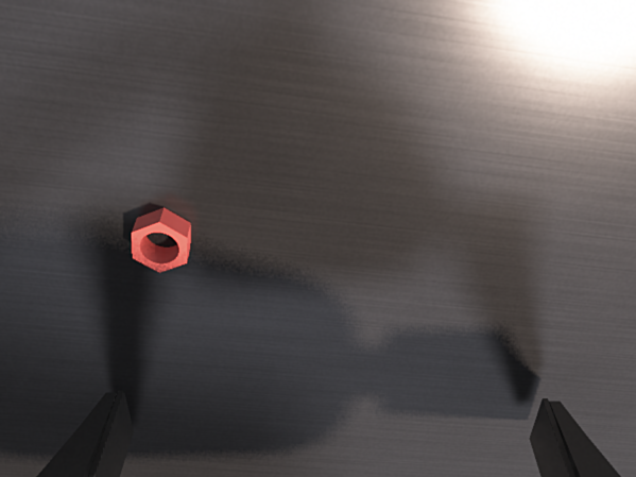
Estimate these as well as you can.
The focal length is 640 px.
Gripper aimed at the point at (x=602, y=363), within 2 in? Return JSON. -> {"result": false}
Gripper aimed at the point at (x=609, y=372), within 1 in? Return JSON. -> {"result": false}
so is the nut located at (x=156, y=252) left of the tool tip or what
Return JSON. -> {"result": true}
